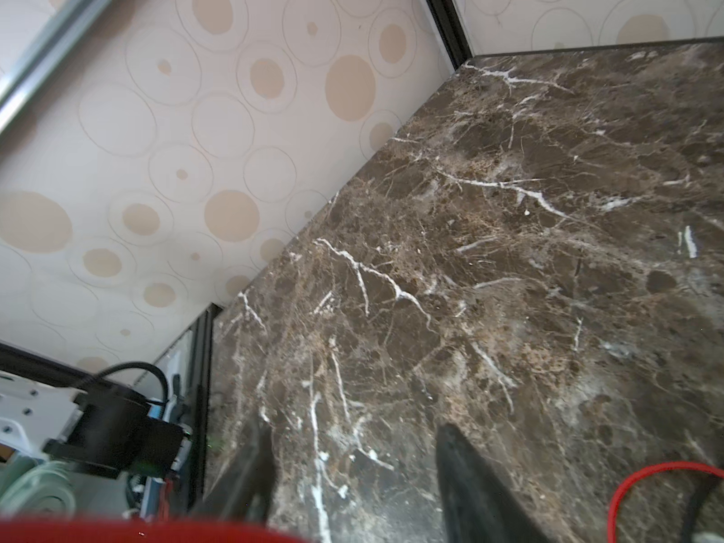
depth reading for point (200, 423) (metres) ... 0.45
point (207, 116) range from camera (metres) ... 0.53
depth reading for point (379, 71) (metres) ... 0.60
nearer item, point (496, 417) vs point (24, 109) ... point (496, 417)
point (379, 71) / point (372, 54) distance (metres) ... 0.03
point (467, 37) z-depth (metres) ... 0.59
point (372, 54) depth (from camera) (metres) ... 0.58
